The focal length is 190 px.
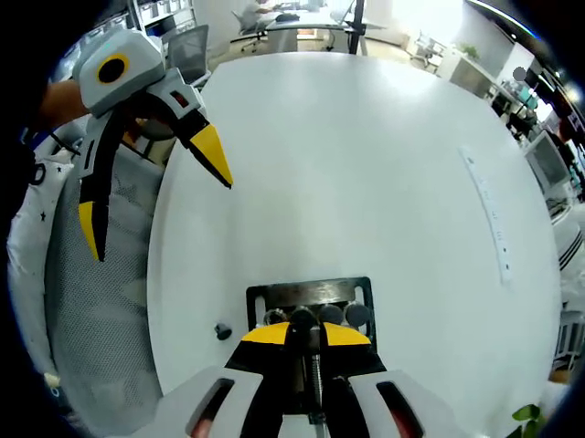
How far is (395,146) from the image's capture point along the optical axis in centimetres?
27.7

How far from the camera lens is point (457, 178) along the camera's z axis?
26.3 cm

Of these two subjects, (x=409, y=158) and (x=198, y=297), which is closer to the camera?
(x=198, y=297)

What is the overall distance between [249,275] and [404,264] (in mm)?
187

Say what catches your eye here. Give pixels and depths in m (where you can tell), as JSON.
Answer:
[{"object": "white power strip", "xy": [490, 214]}, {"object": "dark vise", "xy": [311, 292], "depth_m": 0.164}, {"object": "dark stopper", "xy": [302, 323], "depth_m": 0.135}]

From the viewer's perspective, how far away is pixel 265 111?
30.0 cm

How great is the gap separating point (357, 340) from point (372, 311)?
0.430ft

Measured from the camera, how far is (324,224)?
9.10 inches

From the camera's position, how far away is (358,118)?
11.70 inches

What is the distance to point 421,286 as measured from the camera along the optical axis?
0.676 feet

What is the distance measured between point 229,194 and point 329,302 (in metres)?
0.18

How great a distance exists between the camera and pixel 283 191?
24.5 cm

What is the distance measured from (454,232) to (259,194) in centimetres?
29.2

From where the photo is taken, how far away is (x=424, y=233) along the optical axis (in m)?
0.23

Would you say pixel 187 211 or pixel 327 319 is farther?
pixel 187 211

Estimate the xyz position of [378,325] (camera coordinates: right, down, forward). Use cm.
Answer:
(8.8, 10.7, 19.3)

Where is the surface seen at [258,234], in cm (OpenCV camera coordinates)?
(-5.2, 0.3, 22.6)

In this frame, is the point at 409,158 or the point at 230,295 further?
the point at 409,158
